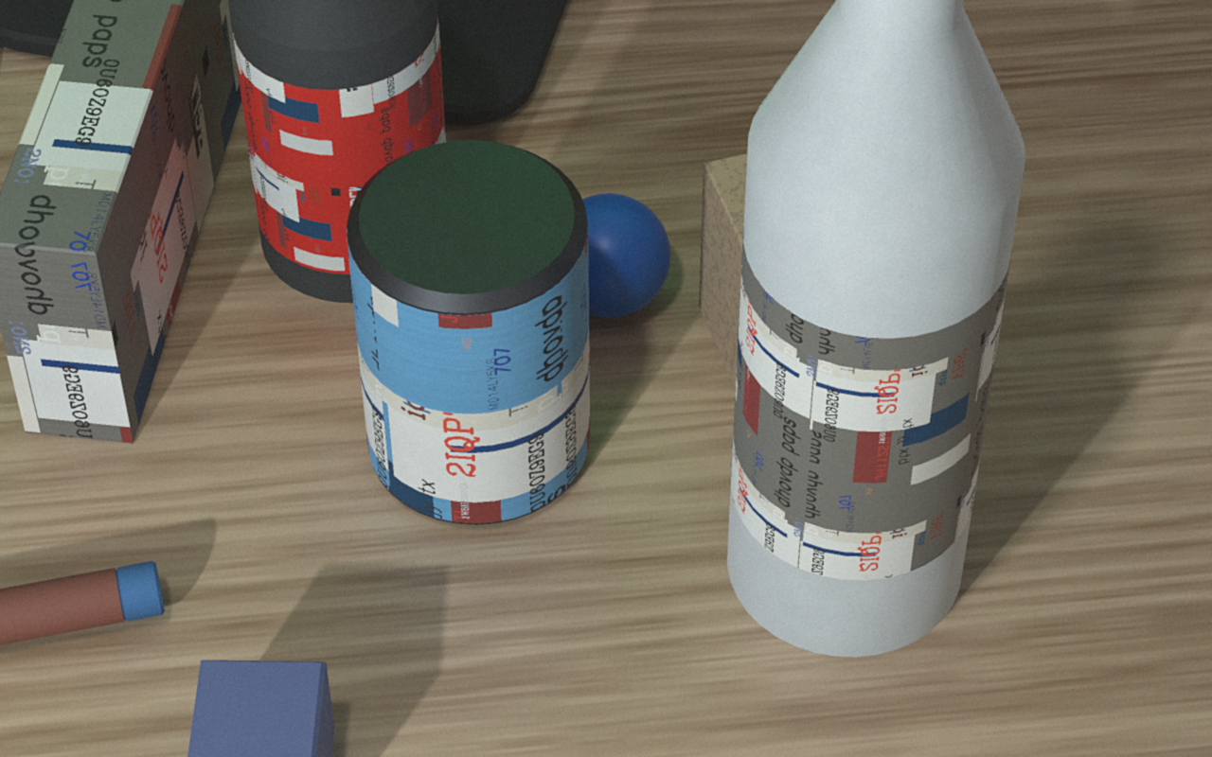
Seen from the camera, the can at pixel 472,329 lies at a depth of eight hundred fifty-five millimetres.
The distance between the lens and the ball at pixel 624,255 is nine hundred sixty-one millimetres.
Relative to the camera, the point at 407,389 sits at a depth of eight hundred eighty-four millimetres.
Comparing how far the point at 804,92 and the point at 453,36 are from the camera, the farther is the point at 453,36.
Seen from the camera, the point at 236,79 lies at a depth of one thousand fifty-one millimetres.
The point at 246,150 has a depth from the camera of one thousand forty-seven millimetres.
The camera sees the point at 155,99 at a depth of nine hundred thirty-eight millimetres.
